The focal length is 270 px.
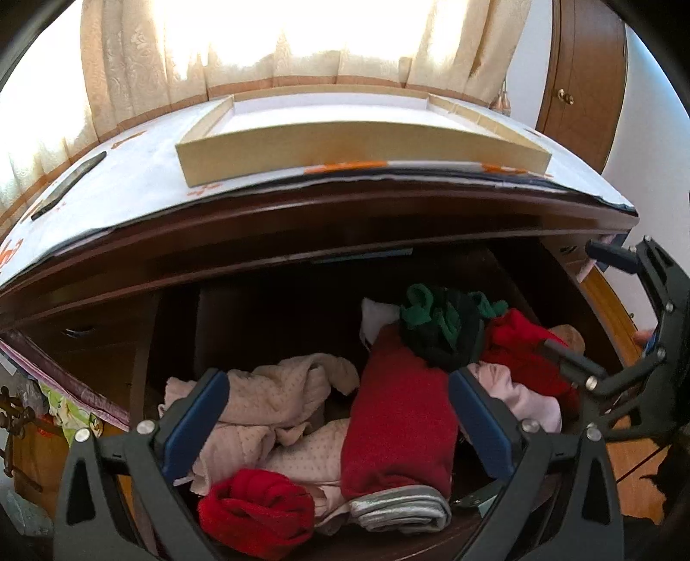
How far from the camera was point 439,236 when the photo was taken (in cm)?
18.3

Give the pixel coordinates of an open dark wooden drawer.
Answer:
[431, 544]

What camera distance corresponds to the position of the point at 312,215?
0.444 ft

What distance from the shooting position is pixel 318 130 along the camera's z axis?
0.123 m

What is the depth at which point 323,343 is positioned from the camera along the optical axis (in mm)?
238

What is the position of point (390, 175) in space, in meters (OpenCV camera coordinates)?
(0.030, -0.069, 0.141)

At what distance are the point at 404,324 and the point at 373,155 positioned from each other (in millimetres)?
117

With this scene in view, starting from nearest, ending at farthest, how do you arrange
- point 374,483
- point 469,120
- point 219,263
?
point 374,483
point 219,263
point 469,120

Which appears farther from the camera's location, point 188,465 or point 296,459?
point 296,459

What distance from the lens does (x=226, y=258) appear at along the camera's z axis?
0.151m

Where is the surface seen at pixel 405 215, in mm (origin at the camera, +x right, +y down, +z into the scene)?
(40, -47, 150)

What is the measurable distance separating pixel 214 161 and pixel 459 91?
81.8 cm

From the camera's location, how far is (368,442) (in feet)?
0.439

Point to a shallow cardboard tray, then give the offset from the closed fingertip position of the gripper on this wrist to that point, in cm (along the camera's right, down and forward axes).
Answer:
[345, 147], offset (0.5, -11.8, 0.3)

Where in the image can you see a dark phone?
[69, 186]

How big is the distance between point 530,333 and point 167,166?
0.299 meters

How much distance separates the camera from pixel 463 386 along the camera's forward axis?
0.288 ft

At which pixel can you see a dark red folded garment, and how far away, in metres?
(401, 414), 0.143 metres

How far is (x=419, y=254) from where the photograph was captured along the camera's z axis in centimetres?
31.7

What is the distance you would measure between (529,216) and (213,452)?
0.292 metres

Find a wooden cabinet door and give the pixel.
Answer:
[578,86]

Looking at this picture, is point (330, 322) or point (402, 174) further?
point (330, 322)
